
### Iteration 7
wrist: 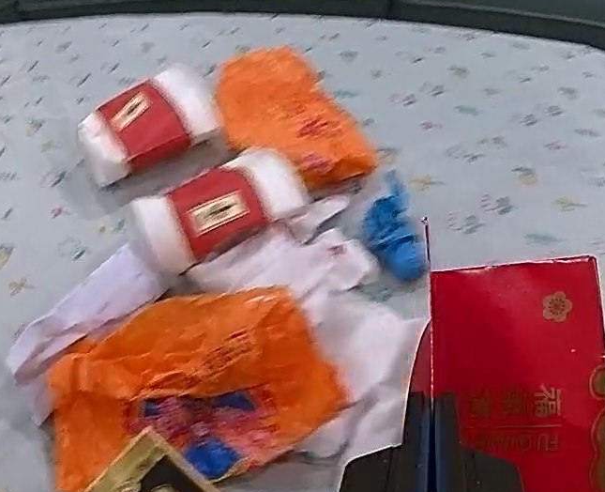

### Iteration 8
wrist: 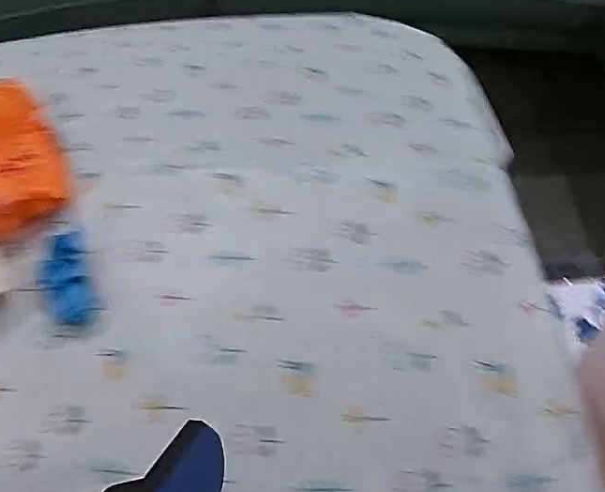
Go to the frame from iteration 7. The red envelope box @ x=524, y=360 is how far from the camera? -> 13.6 cm
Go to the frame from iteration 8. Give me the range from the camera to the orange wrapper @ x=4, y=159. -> 35.3 cm
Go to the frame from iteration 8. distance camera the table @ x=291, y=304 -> 30.6 cm
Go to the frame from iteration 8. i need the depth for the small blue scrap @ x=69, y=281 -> 30.2 cm
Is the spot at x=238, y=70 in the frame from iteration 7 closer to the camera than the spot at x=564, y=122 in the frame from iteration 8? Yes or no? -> yes
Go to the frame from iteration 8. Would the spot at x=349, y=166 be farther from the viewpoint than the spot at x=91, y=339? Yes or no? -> yes
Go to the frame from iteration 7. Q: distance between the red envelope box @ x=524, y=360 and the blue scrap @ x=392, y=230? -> 20.2 cm
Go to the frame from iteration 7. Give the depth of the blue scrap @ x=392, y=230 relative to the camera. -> 33.4 cm
